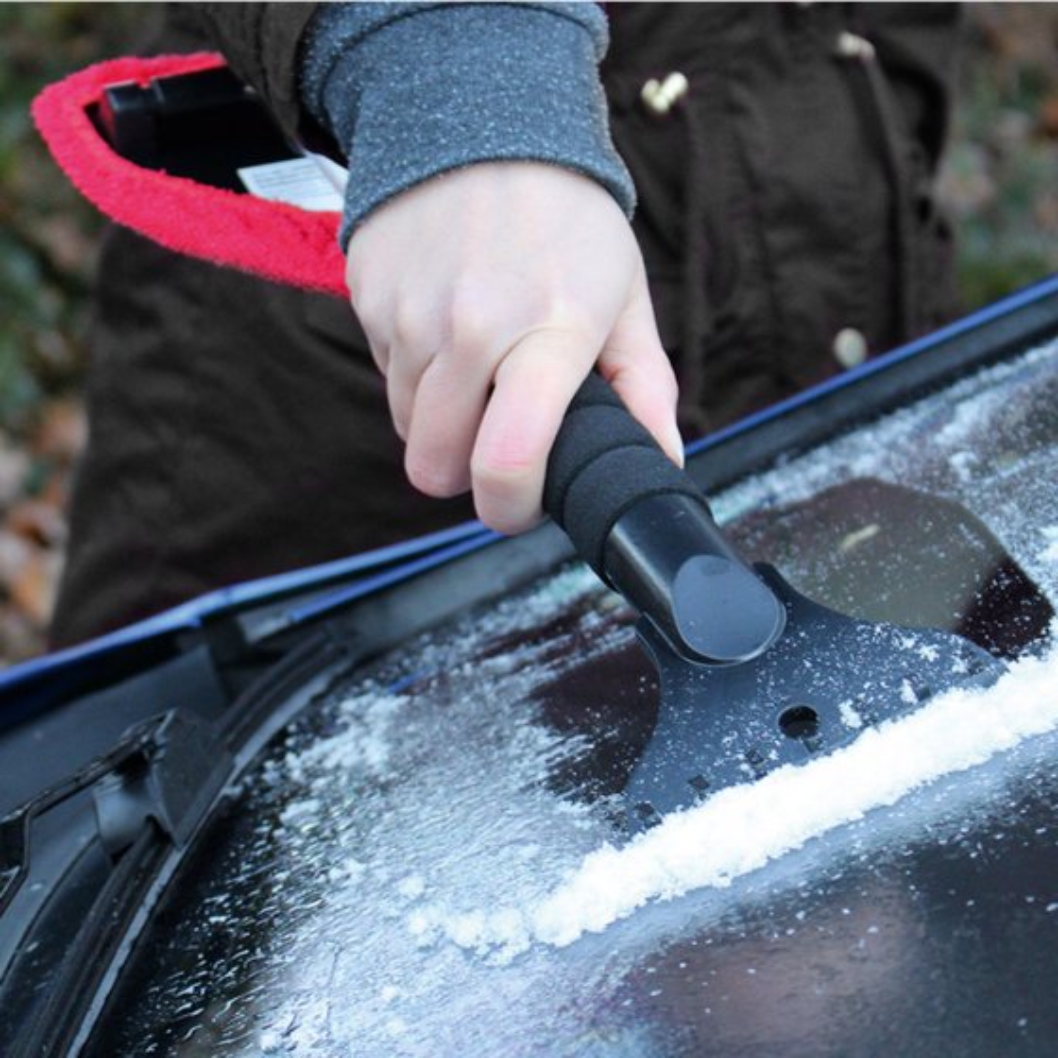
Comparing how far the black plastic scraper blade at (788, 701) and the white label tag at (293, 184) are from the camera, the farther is the white label tag.
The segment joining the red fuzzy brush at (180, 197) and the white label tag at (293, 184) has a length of 4 cm.
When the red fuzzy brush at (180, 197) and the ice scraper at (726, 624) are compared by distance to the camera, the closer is the ice scraper.
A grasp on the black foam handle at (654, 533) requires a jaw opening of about 4 cm.
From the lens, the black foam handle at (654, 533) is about 62 cm away.
